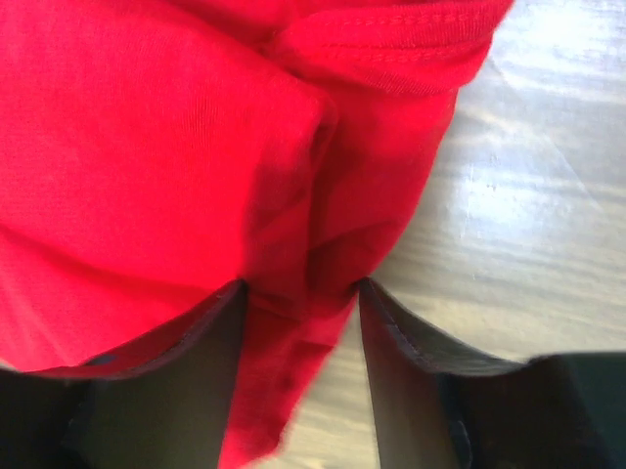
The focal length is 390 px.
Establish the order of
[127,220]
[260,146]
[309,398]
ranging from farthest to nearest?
[309,398] > [127,220] > [260,146]

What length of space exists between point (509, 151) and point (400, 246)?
0.047 metres

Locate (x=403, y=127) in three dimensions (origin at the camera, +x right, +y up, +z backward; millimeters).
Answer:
(26, 32, -112)

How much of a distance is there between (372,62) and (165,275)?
10.7cm

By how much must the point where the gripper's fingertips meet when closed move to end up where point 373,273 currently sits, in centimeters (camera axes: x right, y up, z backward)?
(2.8, 0.5, 0.0)

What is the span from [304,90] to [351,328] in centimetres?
10.0

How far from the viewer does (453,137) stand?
118 mm

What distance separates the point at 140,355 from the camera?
3.04 inches

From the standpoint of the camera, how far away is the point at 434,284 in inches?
5.75

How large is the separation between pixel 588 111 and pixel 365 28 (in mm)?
66

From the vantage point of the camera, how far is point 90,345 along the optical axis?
16.5 cm

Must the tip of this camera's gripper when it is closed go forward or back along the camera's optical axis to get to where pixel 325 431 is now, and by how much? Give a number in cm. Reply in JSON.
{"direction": "forward", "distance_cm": 5.9}

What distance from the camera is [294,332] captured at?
0.145 metres

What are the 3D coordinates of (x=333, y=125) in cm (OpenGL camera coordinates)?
(0.5, 3.3, -11.4)

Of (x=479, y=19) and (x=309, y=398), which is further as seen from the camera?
(x=309, y=398)

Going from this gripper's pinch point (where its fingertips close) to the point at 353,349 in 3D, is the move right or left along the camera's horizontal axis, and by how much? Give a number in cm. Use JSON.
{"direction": "right", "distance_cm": 2.2}

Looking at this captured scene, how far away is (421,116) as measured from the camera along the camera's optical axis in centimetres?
11.1

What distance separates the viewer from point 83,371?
61 mm

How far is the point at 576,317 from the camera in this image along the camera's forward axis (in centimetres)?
14.1

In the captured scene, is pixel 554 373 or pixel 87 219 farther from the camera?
pixel 87 219

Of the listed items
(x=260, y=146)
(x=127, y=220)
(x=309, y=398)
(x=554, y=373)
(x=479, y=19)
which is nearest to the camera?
(x=554, y=373)

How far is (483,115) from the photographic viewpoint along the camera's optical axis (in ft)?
0.370

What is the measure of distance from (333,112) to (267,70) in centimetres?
2.2

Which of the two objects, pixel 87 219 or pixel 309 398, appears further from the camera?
pixel 309 398

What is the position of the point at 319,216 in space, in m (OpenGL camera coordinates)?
(0.001, 0.007, -0.127)

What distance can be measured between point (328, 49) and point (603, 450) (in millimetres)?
105

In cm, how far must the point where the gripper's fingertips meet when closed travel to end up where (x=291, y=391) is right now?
4.3
